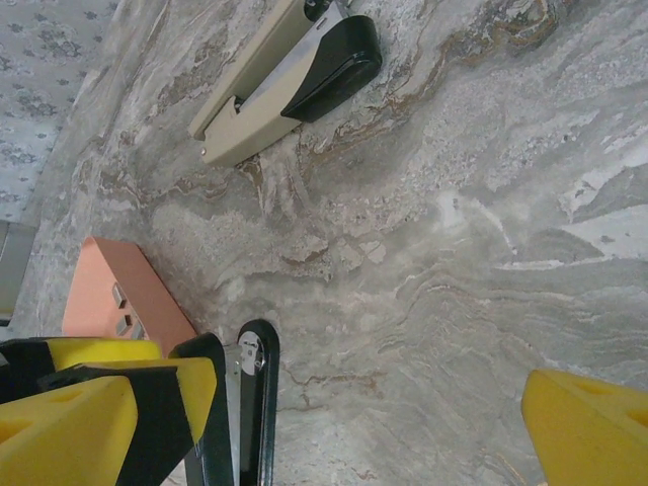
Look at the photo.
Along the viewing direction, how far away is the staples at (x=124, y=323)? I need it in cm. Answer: 39.8cm
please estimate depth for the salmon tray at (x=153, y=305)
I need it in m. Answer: 0.322m
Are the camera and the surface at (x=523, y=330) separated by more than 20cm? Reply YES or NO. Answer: NO
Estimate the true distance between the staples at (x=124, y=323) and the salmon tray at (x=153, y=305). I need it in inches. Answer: 4.1in
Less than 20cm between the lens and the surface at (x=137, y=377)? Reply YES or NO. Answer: YES
